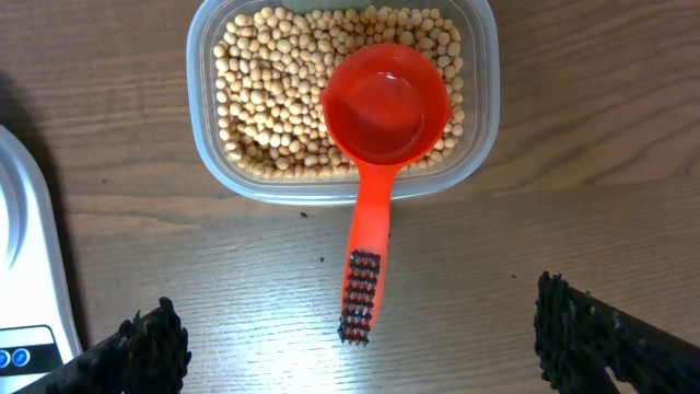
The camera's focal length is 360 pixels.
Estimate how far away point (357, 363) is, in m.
0.275
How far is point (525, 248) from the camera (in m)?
0.265
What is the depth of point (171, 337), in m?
0.092
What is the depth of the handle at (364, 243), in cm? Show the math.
True size ≈ 2.1 cm
Edge pixels: (349, 241), (388, 247)
Size in the image = √((388 − 349)² + (247 − 241)²) = 39 px
Depth = focal length × true size ÷ size in the image = 360 × 2.1 ÷ 39 = 19.4 cm
